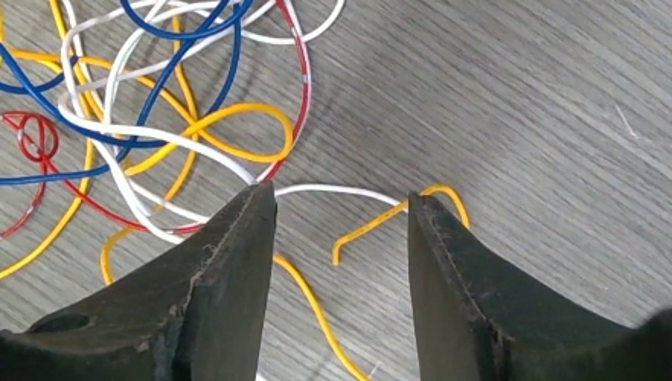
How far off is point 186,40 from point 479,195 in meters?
0.10

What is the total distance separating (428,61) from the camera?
0.661 feet

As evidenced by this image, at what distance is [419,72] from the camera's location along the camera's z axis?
202mm

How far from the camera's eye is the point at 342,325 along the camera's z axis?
0.736 feet

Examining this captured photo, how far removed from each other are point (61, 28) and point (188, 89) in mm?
44

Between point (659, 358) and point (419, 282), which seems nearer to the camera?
point (659, 358)

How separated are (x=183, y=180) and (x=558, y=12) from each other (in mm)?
129

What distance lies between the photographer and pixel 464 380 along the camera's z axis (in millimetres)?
76

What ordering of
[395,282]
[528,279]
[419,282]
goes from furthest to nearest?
[395,282] → [419,282] → [528,279]

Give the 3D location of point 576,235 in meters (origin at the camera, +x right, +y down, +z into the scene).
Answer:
(0.078, 0.014, 0.213)

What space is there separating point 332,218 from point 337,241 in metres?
0.01

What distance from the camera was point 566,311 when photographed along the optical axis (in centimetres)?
8.2

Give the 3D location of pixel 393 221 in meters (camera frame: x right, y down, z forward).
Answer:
(0.019, 0.010, 0.215)

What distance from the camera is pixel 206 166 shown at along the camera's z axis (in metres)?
0.21

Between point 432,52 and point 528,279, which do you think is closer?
point 528,279

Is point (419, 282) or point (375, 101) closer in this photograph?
point (419, 282)

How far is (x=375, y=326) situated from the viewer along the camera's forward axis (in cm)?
22.4

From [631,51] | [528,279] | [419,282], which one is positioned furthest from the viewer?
[631,51]

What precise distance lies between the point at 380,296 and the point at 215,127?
0.08 meters

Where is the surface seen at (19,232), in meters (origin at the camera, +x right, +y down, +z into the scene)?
(-0.105, 0.014, 0.222)

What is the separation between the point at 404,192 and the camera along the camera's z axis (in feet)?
0.70

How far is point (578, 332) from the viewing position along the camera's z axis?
0.07 metres

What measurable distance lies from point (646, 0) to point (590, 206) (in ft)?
0.22
